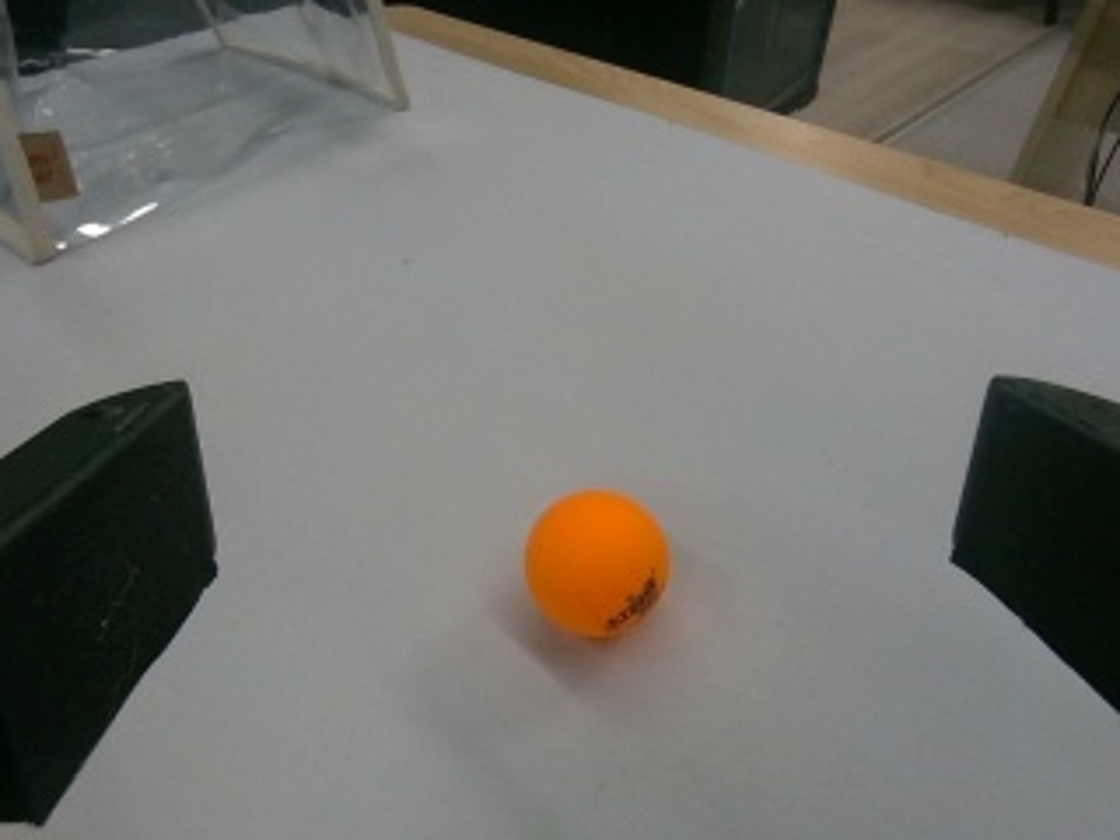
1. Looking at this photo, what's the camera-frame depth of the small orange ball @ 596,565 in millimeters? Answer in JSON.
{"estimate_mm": 195}
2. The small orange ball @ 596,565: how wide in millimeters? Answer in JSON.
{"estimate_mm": 39}
